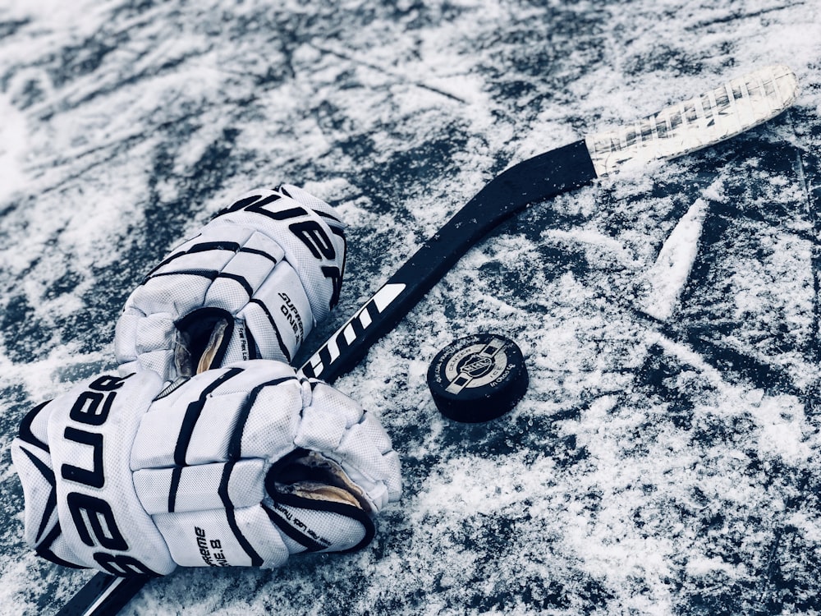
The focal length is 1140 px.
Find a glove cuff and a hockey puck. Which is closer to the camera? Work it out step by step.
Glove cuff: at (103, 476), depth ~ 78.4 cm
Hockey puck: at (478, 378), depth ~ 90.5 cm
Depths: 78.4 < 90.5
Answer: glove cuff
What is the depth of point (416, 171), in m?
1.235
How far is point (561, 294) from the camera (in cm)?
100.8
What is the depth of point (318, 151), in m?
1.333
